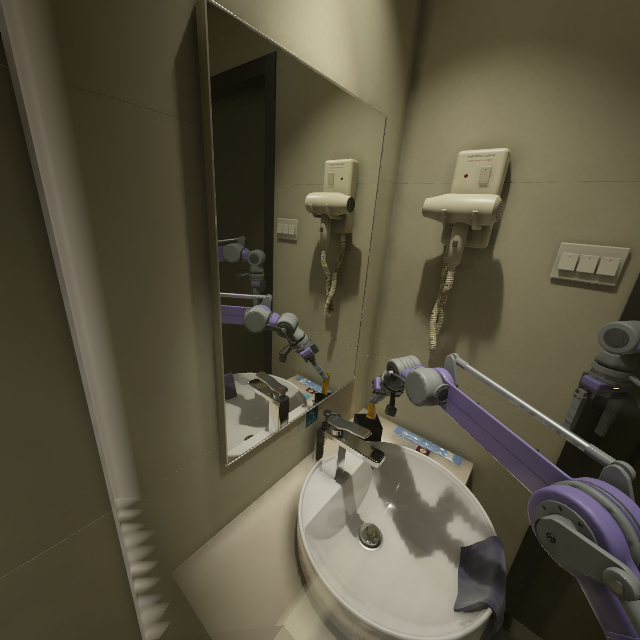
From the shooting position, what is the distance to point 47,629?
1.487 ft

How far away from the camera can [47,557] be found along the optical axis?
42.6cm

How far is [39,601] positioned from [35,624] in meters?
0.040

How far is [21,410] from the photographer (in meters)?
0.360

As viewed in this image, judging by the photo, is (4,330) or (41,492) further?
(41,492)

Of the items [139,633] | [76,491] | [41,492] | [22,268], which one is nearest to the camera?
[22,268]

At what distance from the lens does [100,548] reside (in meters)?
0.486

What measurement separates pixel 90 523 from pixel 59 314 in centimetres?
34.7

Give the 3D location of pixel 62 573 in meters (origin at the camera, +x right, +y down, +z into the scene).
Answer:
(-0.397, 0.391, 0.449)

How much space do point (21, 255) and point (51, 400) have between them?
0.187 m

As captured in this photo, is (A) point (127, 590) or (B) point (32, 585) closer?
(B) point (32, 585)

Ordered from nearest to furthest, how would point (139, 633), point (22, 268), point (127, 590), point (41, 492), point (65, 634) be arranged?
1. point (22, 268)
2. point (41, 492)
3. point (65, 634)
4. point (127, 590)
5. point (139, 633)

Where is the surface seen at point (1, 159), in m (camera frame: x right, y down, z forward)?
(-0.324, -0.163, 0.296)

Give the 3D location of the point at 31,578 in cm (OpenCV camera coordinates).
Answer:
(-41.4, 37.1, 41.7)

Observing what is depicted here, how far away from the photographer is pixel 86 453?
430 mm

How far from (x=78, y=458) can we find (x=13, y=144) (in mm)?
404

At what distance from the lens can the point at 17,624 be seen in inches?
16.49

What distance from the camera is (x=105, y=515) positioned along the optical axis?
0.477 m

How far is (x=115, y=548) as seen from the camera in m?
0.507

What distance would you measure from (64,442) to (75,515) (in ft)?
0.434

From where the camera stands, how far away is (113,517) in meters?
0.489

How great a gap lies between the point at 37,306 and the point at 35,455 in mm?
202

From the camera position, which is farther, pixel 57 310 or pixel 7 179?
pixel 57 310
